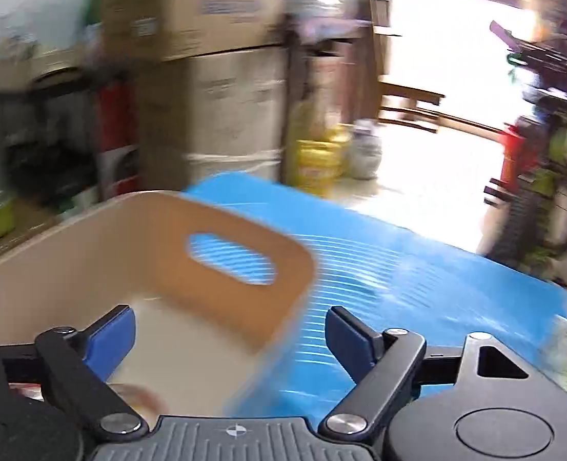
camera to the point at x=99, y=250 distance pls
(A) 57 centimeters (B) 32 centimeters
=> B
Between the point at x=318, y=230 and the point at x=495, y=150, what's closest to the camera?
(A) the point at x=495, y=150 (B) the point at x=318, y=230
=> B
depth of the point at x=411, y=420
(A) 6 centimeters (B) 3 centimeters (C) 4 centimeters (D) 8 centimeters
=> A
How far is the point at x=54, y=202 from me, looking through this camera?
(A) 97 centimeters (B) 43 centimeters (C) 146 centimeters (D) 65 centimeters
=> A
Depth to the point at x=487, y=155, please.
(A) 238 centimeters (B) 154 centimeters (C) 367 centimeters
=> A
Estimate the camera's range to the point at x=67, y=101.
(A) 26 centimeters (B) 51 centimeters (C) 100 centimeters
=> C
